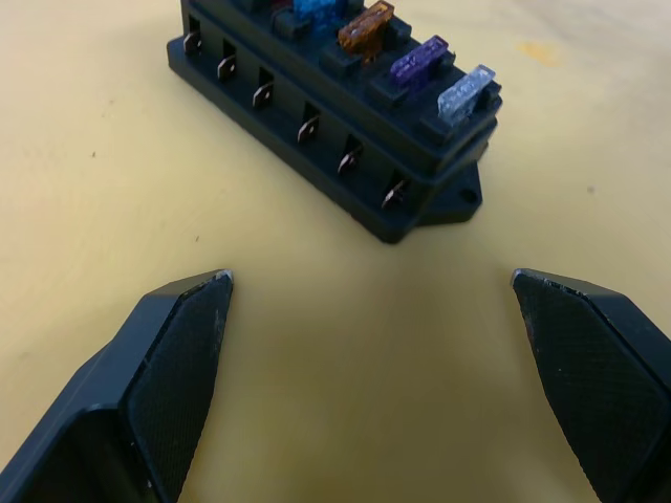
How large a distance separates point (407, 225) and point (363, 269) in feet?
0.06

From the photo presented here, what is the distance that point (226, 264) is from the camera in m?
0.11

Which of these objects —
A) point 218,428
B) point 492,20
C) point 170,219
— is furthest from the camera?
point 492,20

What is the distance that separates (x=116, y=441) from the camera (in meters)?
0.06

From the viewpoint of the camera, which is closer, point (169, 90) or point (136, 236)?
point (136, 236)

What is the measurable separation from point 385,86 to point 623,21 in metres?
0.19

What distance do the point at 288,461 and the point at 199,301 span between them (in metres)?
0.04

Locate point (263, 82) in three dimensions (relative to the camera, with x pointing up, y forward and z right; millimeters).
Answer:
(49, 122, -21)

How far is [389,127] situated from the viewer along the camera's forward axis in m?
0.10

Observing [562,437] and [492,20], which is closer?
[562,437]

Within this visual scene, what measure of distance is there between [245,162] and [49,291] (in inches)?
2.44

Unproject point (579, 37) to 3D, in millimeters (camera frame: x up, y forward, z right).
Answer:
(102, 197, 118)

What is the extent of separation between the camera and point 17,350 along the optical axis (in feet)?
0.29

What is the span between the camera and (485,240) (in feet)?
0.40

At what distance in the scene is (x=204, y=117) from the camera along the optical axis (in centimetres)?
13.4

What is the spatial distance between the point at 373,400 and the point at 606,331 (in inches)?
1.90

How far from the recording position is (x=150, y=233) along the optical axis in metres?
0.11

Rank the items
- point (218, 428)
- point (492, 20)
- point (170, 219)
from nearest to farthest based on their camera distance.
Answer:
point (218, 428)
point (170, 219)
point (492, 20)

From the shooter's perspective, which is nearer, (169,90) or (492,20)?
(169,90)

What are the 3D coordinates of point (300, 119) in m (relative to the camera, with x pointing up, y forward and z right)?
(0.037, 0.119, -0.010)

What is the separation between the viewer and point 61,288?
3.83 inches

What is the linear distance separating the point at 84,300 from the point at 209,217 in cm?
3.6

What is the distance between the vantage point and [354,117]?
10.7 cm
